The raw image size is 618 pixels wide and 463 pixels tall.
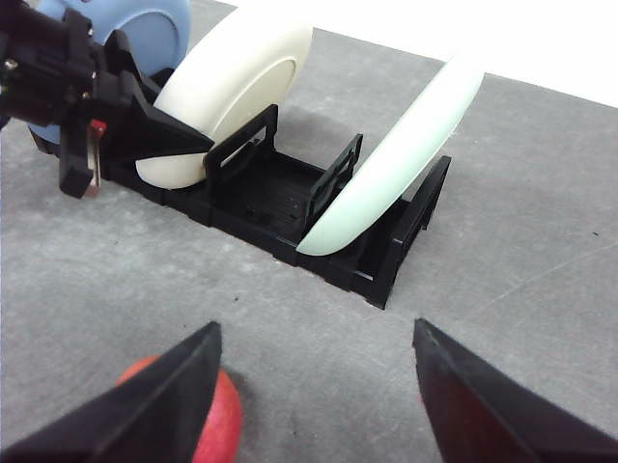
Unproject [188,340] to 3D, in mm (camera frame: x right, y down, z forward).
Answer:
(-32, 28, 110)

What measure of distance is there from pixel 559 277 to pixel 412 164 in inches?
8.83

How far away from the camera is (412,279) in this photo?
37.5 centimetres

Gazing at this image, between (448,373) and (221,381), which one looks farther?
(221,381)

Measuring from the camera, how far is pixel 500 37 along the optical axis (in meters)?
0.622

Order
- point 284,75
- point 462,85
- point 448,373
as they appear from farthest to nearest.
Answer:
point 284,75 > point 462,85 > point 448,373

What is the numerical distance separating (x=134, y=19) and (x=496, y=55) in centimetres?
50.3

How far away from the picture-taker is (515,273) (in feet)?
1.267

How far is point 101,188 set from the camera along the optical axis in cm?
42.9

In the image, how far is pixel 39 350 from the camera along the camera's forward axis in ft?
1.012

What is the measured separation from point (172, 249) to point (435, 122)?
249 millimetres

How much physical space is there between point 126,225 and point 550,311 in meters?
0.373

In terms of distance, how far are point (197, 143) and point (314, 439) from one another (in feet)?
0.708

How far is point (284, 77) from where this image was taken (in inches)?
15.01

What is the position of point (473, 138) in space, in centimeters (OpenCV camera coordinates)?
(19.0, -11.2, 53.3)

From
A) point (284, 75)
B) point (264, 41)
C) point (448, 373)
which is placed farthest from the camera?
point (284, 75)

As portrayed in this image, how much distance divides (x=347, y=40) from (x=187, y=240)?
47.7cm

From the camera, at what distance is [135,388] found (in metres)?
0.086

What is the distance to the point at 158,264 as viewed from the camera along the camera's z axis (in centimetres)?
36.8

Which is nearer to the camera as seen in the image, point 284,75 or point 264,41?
point 264,41

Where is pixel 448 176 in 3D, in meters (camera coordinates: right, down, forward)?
(0.144, -0.059, 0.479)

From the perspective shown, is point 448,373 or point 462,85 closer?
point 448,373

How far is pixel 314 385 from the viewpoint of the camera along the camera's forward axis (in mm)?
304
